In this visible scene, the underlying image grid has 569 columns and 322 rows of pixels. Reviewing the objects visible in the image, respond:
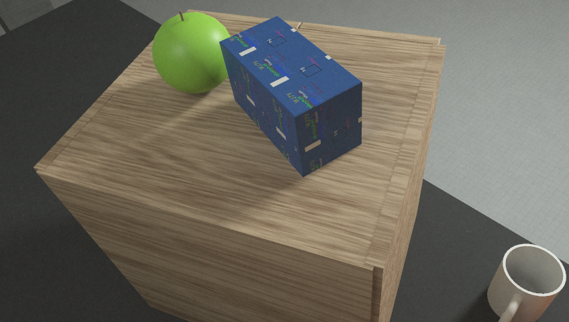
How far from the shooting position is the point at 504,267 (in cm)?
53.8

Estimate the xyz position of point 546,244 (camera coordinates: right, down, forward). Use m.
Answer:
(0.829, 0.264, 1.420)

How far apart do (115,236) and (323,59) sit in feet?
0.952

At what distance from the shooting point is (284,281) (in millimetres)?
393

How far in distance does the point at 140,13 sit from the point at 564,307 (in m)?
1.156

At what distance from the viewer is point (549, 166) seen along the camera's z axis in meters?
1.612

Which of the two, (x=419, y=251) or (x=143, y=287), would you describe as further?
(x=419, y=251)

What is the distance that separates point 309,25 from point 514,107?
1.579 metres

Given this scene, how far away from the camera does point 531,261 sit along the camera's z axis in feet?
1.884

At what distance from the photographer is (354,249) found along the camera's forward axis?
0.330 m

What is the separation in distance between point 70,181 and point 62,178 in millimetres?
10

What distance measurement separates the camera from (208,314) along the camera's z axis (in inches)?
22.45

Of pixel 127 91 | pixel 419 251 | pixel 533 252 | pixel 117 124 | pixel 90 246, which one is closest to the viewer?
pixel 117 124

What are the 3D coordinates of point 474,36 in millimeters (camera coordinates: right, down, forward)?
(912, -599, 2157)

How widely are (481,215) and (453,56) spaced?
1.581 m

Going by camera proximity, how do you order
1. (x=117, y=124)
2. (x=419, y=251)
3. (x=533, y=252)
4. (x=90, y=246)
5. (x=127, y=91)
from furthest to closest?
(x=90, y=246)
(x=419, y=251)
(x=533, y=252)
(x=127, y=91)
(x=117, y=124)

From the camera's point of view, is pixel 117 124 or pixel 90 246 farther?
pixel 90 246

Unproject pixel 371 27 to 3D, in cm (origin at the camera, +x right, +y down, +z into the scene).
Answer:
(44.7, -68.6, 230.9)

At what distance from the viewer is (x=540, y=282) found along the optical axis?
1.914ft

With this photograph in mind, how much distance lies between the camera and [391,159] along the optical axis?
0.381 meters

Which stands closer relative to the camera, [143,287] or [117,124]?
[117,124]

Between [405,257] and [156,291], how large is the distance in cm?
35.2

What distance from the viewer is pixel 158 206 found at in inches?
14.92
